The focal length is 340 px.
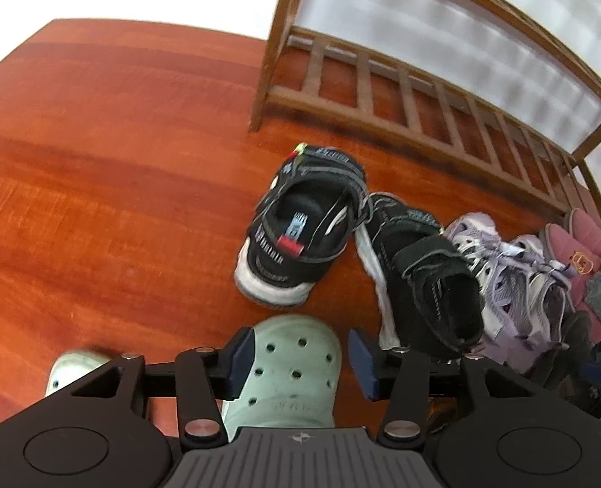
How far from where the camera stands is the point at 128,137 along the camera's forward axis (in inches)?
13.35

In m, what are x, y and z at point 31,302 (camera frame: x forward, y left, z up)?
(0.225, 0.236, -0.049)

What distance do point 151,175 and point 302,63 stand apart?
0.329 metres

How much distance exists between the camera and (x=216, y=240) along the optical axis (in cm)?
30.5

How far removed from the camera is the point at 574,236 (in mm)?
394

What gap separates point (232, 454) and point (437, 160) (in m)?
0.489

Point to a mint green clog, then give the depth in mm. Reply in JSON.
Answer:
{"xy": [292, 362], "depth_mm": 226}

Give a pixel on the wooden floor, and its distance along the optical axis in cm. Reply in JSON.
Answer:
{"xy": [71, 172], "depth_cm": 29.7}

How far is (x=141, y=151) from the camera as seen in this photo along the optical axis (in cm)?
33.4

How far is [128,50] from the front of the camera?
0.426 metres

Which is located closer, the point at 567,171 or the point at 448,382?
the point at 448,382

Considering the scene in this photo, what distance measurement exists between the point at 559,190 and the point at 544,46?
1.327ft

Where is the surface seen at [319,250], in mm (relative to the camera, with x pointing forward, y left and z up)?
(244, -14, -5)

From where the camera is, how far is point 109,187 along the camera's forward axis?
301 millimetres

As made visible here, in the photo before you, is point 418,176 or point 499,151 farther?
point 499,151

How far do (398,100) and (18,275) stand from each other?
1.899 feet

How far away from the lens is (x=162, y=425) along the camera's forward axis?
0.213 m

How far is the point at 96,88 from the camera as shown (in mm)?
368

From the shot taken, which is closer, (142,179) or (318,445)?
(318,445)
